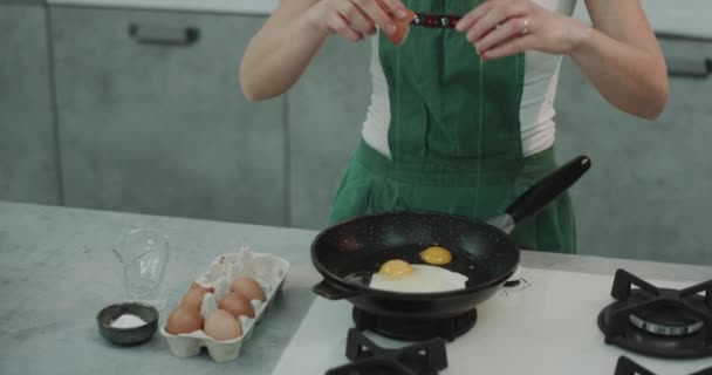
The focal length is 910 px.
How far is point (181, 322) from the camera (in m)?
1.07
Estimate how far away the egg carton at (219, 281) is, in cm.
116.9
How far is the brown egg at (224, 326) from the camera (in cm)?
106.8
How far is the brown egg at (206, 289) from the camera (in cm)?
116.0
